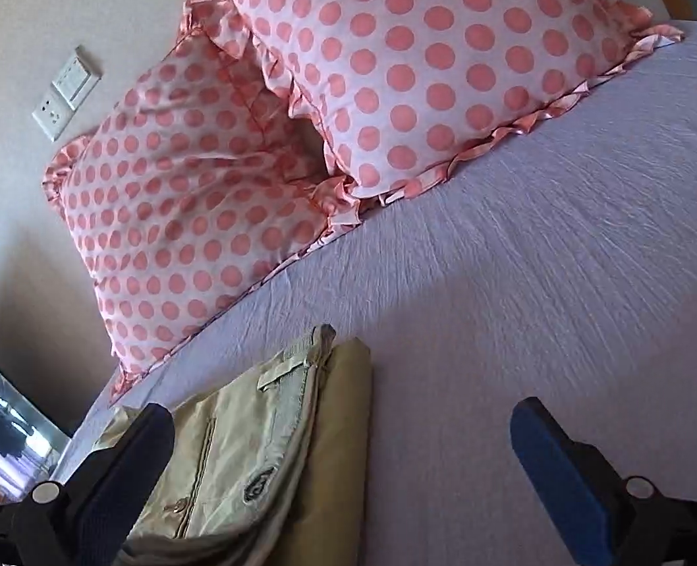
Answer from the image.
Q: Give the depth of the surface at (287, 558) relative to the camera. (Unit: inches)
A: 5.3in.
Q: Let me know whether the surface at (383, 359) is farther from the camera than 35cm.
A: No.
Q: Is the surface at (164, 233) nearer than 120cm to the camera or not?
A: Yes.
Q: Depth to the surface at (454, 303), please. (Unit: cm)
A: 24.0cm.
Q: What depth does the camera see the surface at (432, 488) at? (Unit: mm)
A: 155mm.
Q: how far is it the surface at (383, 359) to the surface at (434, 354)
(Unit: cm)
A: 3.8cm.
